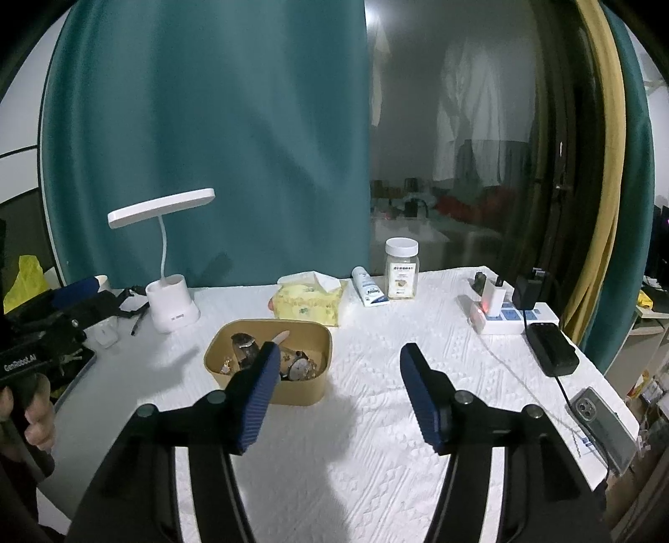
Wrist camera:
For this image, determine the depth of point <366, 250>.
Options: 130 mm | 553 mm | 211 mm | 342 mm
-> 553 mm
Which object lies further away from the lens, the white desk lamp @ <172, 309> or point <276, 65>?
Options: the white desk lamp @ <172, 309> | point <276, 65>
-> the white desk lamp @ <172, 309>
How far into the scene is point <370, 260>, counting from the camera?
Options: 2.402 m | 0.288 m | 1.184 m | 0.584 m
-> 0.584 m
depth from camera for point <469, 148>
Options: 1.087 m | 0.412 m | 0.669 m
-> 1.087 m
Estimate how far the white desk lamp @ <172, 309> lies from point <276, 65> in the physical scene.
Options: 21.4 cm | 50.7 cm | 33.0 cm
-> 50.7 cm
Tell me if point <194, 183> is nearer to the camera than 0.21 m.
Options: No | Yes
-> No
